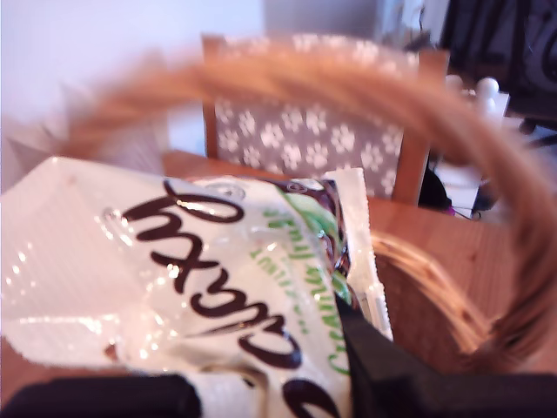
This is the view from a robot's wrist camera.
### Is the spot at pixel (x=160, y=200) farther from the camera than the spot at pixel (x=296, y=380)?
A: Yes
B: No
A: Yes

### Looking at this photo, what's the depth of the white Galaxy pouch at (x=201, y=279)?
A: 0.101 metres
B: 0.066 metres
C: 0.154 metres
A: 0.101 metres

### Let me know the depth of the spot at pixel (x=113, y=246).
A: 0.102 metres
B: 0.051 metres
A: 0.102 metres

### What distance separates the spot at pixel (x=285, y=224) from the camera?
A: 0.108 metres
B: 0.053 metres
A: 0.108 metres

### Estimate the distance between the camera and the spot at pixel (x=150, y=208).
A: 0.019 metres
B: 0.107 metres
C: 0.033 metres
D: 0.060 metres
B: 0.107 metres

